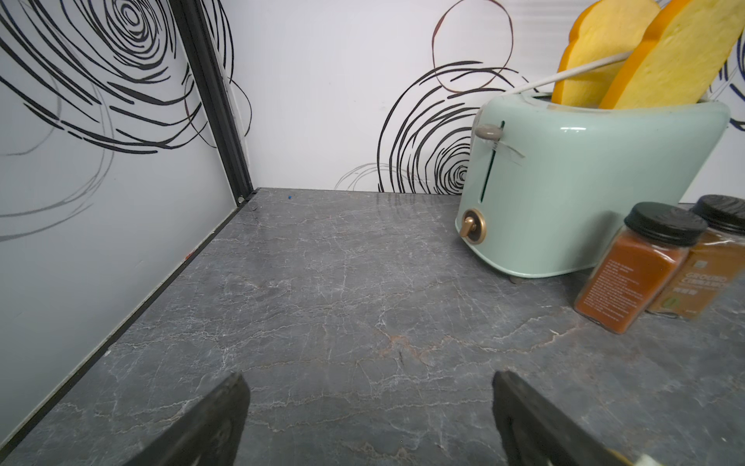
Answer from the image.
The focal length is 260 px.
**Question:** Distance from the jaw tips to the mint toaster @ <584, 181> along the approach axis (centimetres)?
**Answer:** Approximately 15.0 cm

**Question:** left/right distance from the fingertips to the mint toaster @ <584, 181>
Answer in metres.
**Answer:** 0.180 m right

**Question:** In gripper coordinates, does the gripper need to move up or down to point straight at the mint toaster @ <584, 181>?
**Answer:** Up

